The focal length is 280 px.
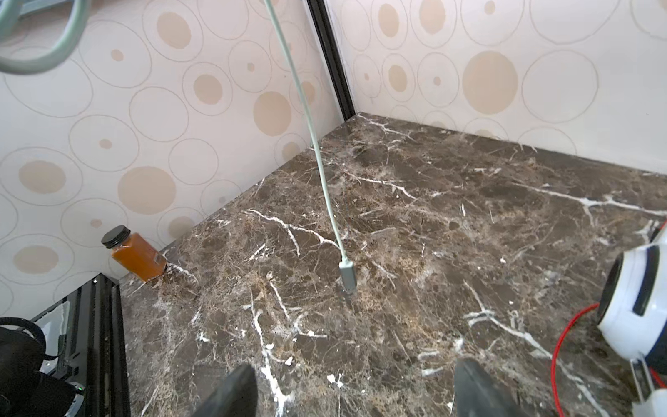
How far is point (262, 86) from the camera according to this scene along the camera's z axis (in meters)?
0.73

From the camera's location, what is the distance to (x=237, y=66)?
2.245 ft

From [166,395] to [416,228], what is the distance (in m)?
0.41

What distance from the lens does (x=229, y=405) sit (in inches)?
2.98

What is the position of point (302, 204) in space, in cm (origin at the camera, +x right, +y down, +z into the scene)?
(-6.2, -0.8, 59.1)

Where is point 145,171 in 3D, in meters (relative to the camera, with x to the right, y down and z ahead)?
(-0.405, -0.076, 0.650)

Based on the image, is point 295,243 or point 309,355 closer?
point 309,355

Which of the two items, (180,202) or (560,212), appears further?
(180,202)

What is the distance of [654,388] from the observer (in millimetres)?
183

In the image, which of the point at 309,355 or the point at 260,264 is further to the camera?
the point at 260,264

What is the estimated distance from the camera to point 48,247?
23.72 inches

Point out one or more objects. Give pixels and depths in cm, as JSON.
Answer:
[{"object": "white-and-black headphones", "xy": [650, 306], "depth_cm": 18.6}, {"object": "amber bottle", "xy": [137, 254], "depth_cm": 54.6}]

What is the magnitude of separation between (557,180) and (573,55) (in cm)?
16.5

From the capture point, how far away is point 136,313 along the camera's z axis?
524 millimetres

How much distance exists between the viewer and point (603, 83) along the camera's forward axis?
0.36m

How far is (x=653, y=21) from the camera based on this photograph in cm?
29.6

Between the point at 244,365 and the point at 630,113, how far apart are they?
21.14 inches

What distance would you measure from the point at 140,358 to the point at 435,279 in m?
0.45
